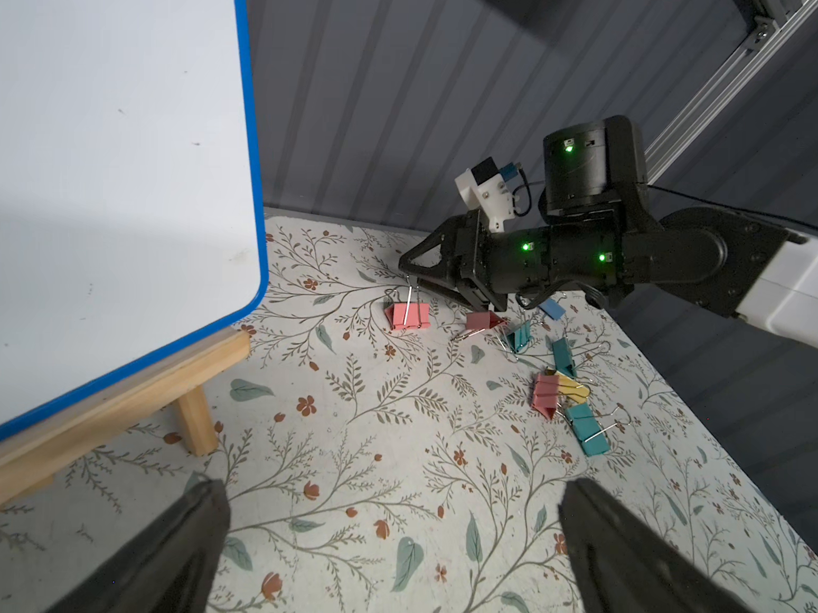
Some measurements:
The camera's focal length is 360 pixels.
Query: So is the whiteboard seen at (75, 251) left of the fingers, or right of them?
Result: left
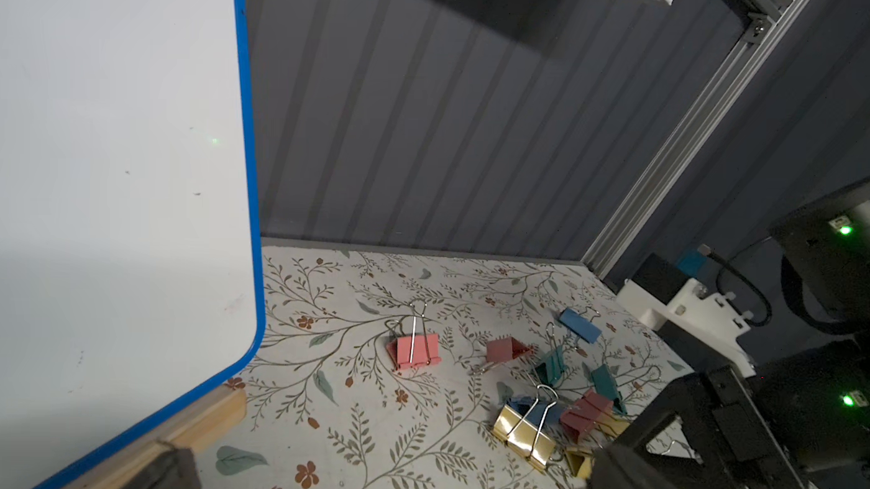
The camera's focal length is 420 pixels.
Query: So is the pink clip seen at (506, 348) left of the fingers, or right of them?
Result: right
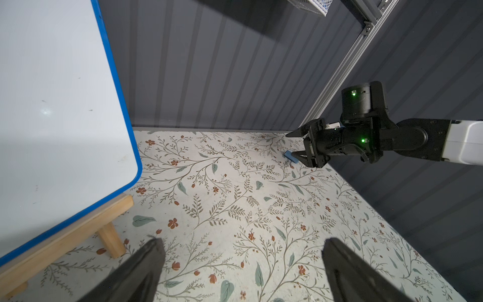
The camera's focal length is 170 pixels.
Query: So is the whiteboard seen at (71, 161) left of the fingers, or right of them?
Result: left
